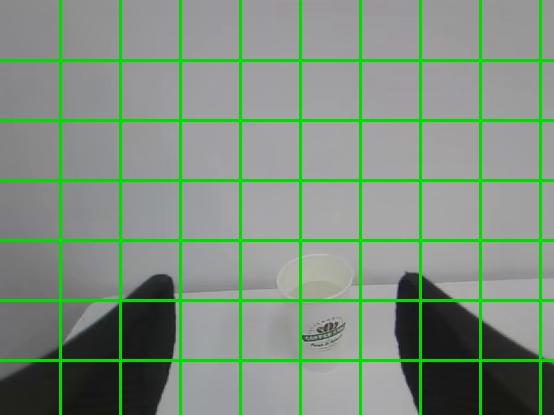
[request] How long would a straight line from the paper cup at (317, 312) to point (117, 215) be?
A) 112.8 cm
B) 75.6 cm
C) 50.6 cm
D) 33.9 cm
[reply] D
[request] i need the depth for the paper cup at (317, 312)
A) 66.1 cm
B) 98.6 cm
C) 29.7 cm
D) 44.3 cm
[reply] D
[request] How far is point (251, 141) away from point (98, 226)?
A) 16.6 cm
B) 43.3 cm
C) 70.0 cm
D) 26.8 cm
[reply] D
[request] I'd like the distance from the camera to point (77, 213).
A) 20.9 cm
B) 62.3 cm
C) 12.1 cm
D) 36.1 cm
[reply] B
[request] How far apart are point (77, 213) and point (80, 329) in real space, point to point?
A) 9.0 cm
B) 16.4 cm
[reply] B
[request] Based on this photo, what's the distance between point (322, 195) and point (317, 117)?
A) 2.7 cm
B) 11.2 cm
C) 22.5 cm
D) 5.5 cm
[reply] B
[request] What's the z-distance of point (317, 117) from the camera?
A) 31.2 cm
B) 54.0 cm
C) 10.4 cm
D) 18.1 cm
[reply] B
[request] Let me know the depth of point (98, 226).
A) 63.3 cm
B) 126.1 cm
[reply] A
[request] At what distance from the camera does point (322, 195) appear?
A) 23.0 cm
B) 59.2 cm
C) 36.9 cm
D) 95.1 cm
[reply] B
